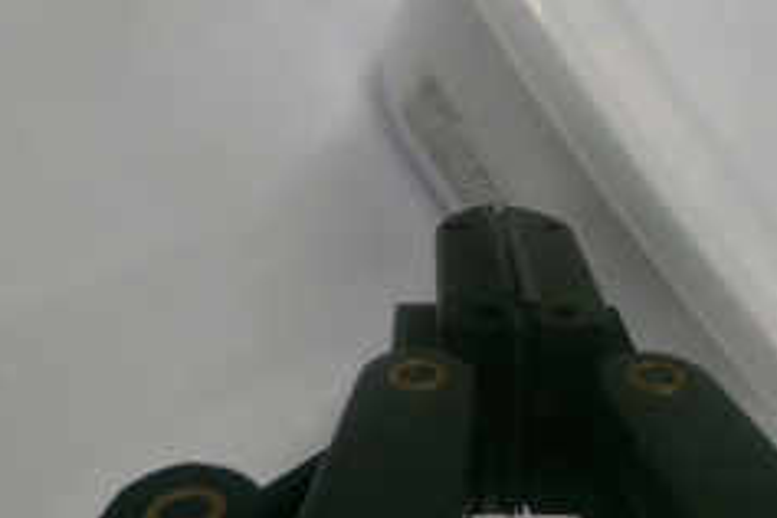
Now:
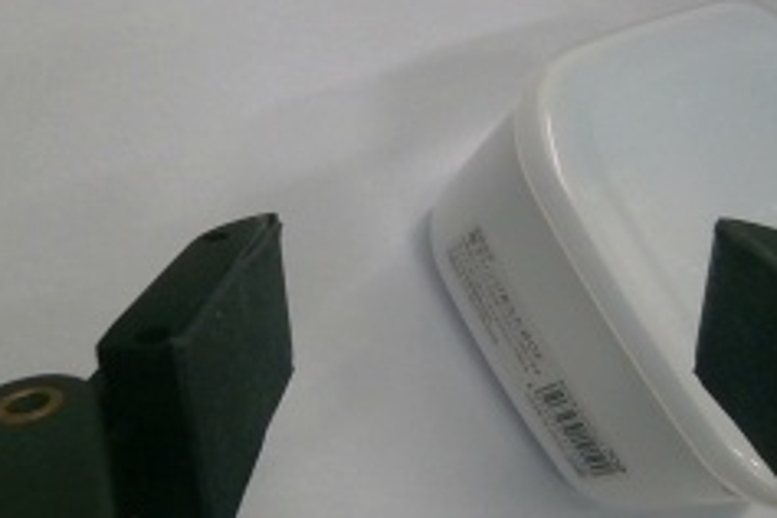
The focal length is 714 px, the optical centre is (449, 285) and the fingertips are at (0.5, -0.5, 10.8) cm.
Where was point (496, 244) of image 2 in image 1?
[454, 95]
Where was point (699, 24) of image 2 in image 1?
out of view
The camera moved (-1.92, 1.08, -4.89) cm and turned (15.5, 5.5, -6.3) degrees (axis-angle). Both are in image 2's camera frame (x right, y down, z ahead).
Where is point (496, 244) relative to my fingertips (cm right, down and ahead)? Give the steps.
Same point in image 1: (454, 95)
Lens distortion: small
Without the rotation = (454, 95) rotated by (-15.5, -5.5, 6.3) degrees = (396, 290)
Shift in x = 396 − 496 = -100 px
Pixels from centre = 396 − 449 = -53 px
Depth = (focal length × move right − pixels from centre × move ahead) ÷ shift = (714 × (-1.92) − (-53) × (-4.89)) ÷ (-100) = (-1370.88 − 259.17) ÷ (-100) = -1630.05 ÷ (-100) = 16.3 cm
Right of the camera = (x − centre x) × depth ÷ focal length = (496 − 449) × 16.3 ÷ 714 = 1.1 cm
Down from the camera = (y − centre y) × depth ÷ focal length = (244 − 285) × 16.3 ÷ 714 = -0.9 cm
From the fingertips = (right, down, depth) − fingertips = (1.1, -0.9, 16.3) − (0.5, -0.5, 10.8) = (0.6, -0.4, 5.5) cm
Between the fingers? no
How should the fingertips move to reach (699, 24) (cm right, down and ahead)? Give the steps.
Same point in image 1: out of view, so can't triangulate
Depth ≈ 18.6 cm
Right of the camera = (x − centre x) × depth ÷ focal length = (699 − 449) × 18.6 ÷ 714 = 6.5 cm
Down from the camera = (y − centre y) × depth ÷ focal length = (24 − 285) × 18.6 ÷ 714 = -6.8 cm
From the fingertips = (right, down, depth) − fingertips = (6.5, -6.8, 18.6) − (0.5, -0.5, 10.8) = (6.0, -6.3, 7.8) cm
Between the fingers? no
